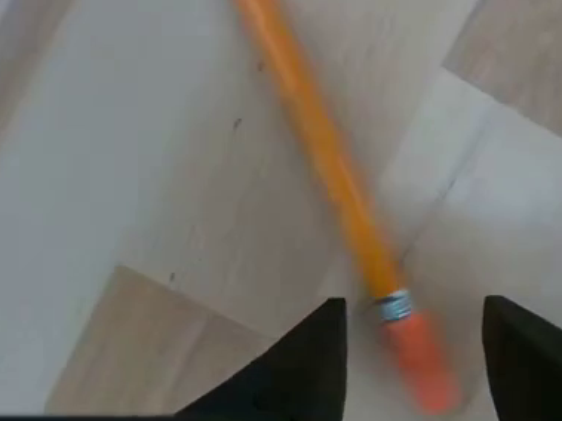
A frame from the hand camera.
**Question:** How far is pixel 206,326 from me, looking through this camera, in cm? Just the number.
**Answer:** 11.3

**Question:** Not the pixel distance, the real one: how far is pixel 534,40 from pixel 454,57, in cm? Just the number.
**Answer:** 1.8

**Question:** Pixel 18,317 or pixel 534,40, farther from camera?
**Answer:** pixel 18,317

